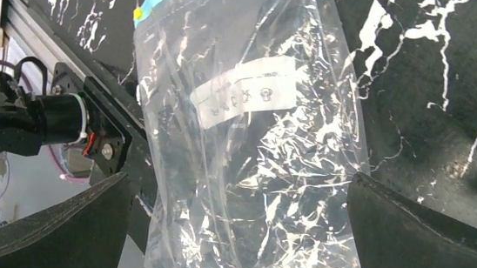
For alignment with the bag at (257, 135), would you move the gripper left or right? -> right
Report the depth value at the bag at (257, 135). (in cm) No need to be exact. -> 31
